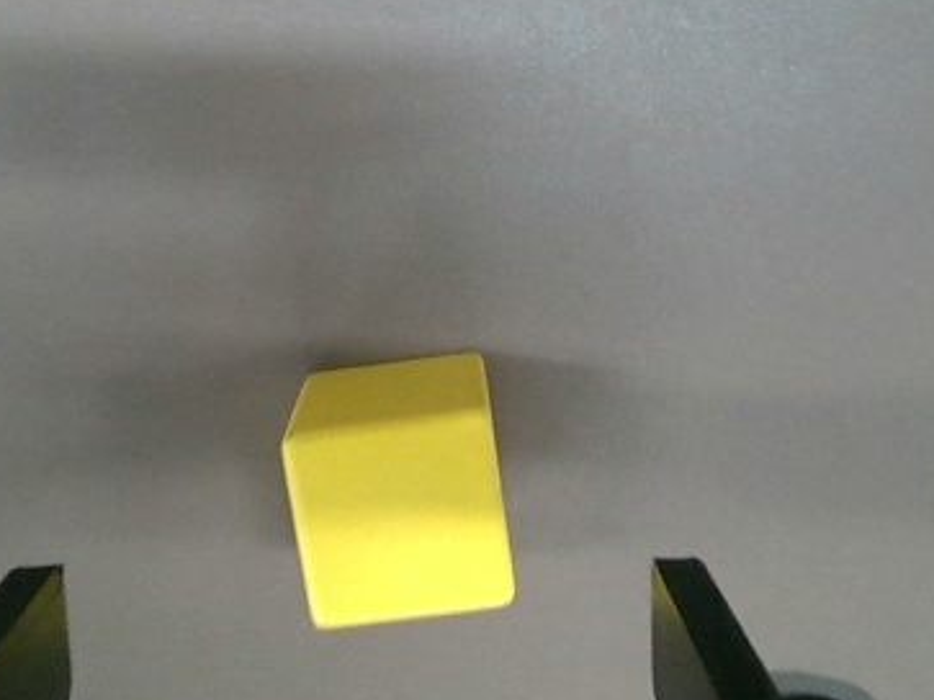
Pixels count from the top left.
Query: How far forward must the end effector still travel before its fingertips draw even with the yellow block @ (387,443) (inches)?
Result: It's 2.5 inches.
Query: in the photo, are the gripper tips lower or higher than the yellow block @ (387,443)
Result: In the photo, the gripper tips appear lower than the yellow block @ (387,443).
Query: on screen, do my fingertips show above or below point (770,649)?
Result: In the frame, the fingertips are above point (770,649).
